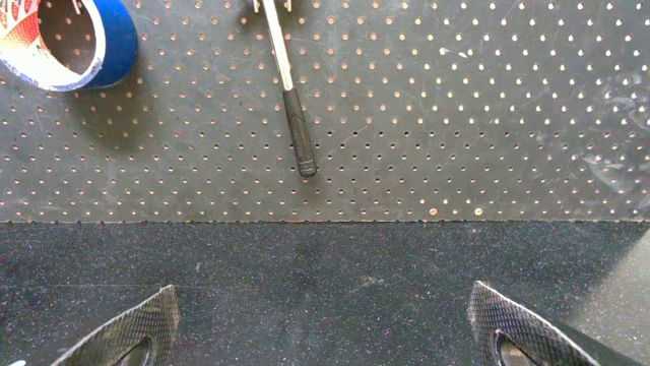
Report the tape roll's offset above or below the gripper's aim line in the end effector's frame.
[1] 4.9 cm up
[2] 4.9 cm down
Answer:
[1]
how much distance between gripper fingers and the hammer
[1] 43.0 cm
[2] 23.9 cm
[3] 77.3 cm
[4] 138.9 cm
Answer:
[2]
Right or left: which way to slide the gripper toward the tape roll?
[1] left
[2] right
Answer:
[1]
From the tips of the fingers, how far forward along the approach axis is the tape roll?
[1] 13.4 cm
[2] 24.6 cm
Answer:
[2]
